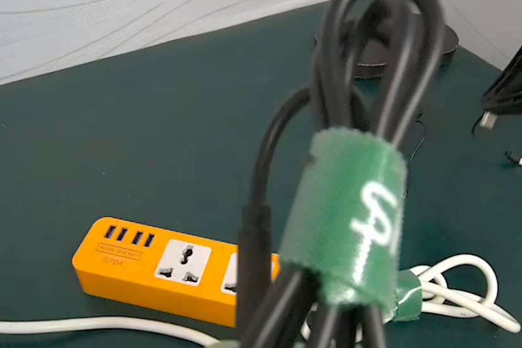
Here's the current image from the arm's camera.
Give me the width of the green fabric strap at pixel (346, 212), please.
1.9 centimeters
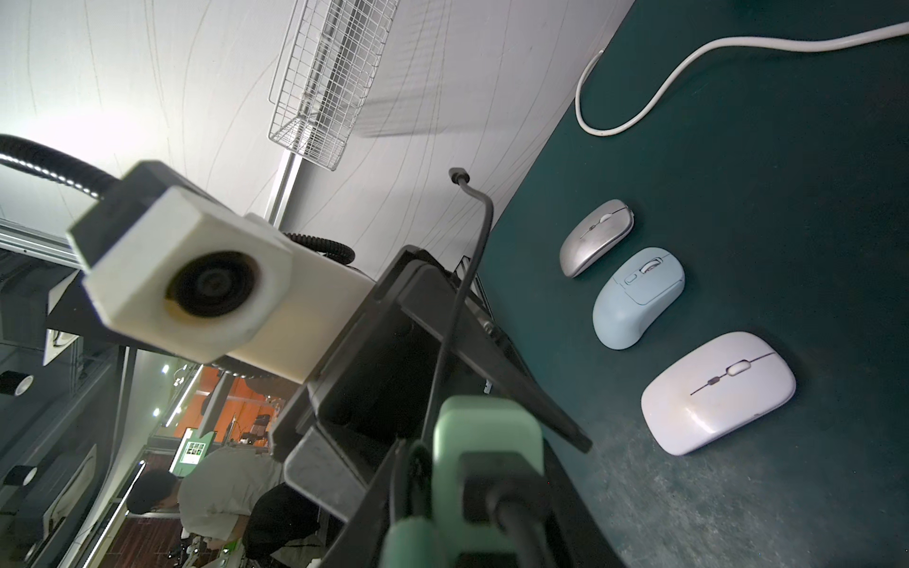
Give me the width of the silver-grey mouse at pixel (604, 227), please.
5.3 centimeters
